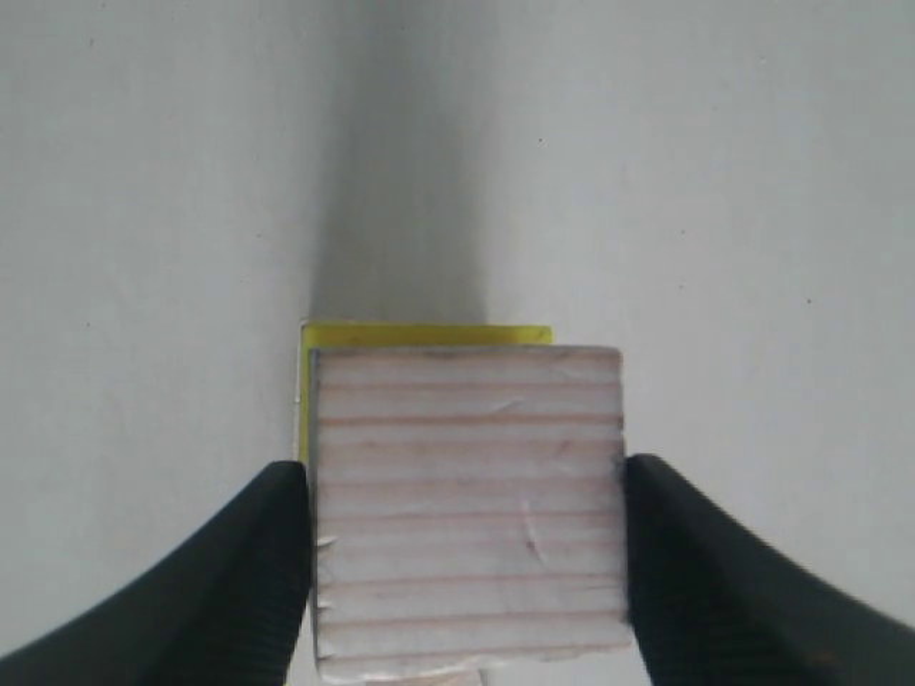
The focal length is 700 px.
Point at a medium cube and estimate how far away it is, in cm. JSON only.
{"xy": [469, 493], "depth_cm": 10.8}
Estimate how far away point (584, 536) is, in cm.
11.0
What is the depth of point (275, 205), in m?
0.303
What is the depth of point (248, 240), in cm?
29.9
